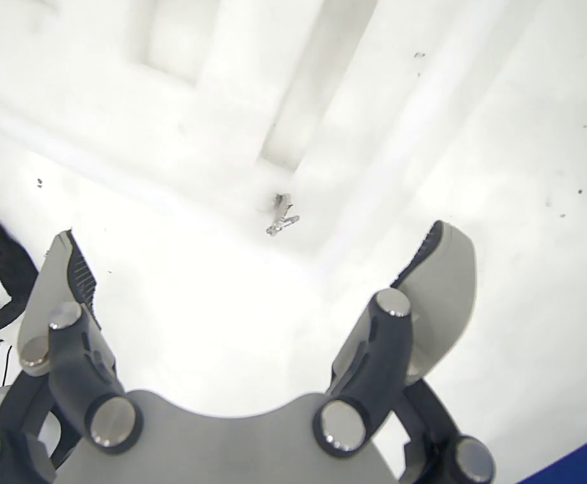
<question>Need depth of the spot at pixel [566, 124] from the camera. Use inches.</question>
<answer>7.0 in from the camera.</answer>
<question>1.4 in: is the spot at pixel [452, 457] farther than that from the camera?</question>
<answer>yep</answer>
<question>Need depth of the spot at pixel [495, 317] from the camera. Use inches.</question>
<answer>About 9.6 in from the camera.</answer>
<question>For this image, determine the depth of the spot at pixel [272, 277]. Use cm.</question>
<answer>Its depth is about 25.5 cm.</answer>
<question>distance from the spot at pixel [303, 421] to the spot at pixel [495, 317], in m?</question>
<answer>I'd say 0.231 m.</answer>
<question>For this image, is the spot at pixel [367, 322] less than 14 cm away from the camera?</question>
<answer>yep</answer>
